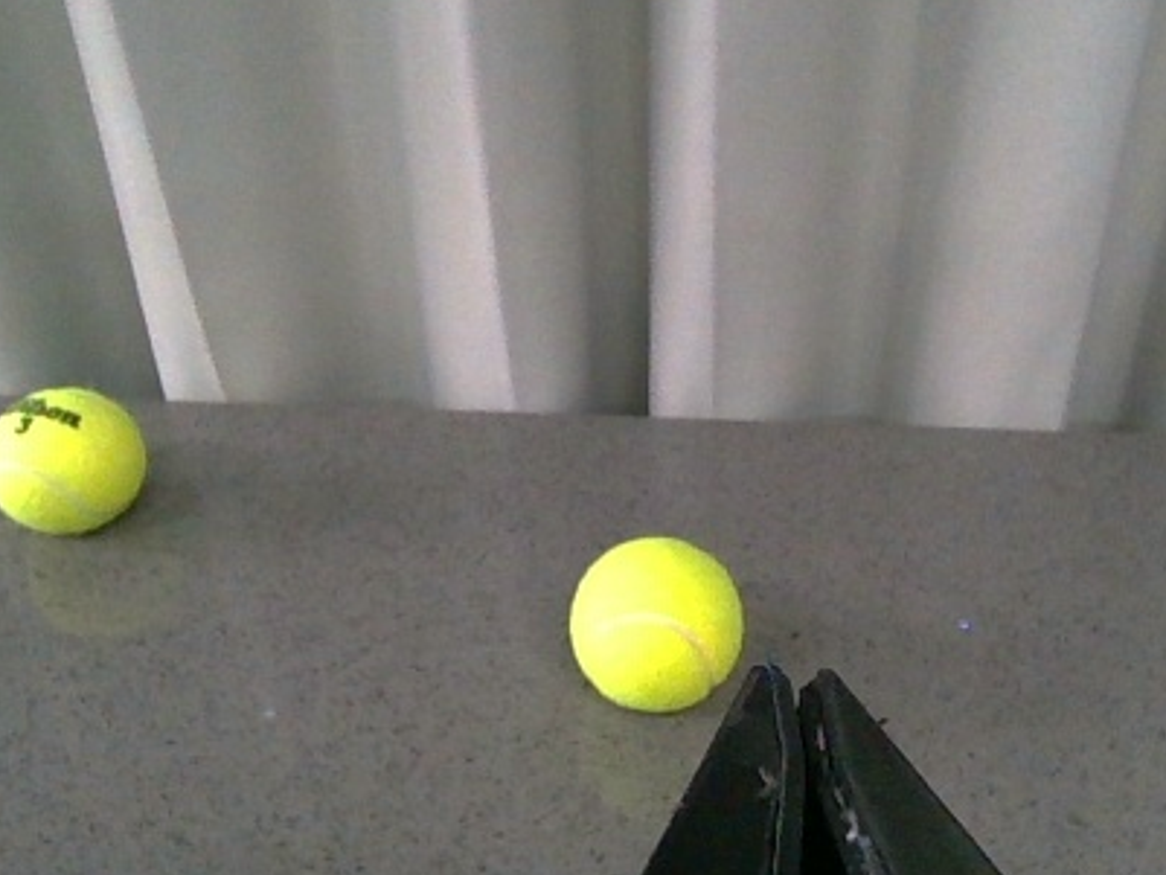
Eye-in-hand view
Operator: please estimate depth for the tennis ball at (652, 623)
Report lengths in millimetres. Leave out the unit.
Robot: 428
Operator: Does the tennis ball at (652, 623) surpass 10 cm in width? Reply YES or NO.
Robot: NO.
